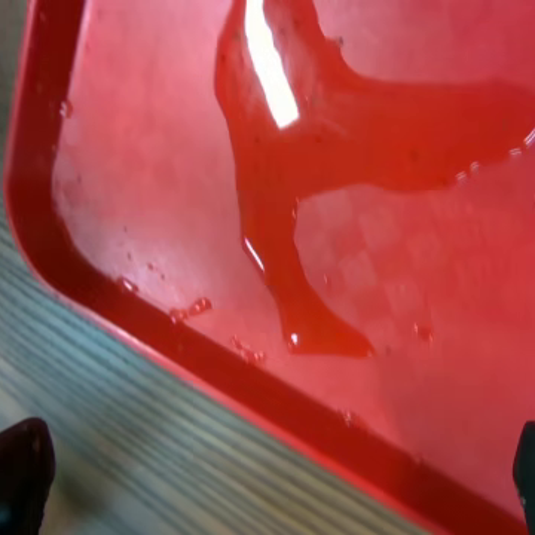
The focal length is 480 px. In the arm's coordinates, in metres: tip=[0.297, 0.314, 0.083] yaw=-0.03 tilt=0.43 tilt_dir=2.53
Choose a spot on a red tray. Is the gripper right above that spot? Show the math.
Red tray: at (396, 207)
Spot straight below the gripper: (372, 315)
Offset right in the picture ≈ 0.007 m
Offset up in the picture ≈ 0.040 m
Picture right, in the arm's axes = (cos(yaw), sin(yaw)) = (cos(-0.03), sin(-0.03)) = (1.000, -0.030)
Picture up, in the arm's axes = (-sin(yaw), cos(yaw)) = (0.030, 1.000)
Move = offset right · picture right + offset up · picture up = 0.007 · (1.000, -0.030) + 0.040 · (0.030, 1.000) = (0.008, 0.040) m
Goal = tip + move = (0.297, 0.314) + (0.008, 0.040) = (0.305, 0.354) m
Length of the move = √(0.008² + 0.040²) = 0.041 m
Lined up (within 0.02 m)? 0.041 ≥ 0.02, so no
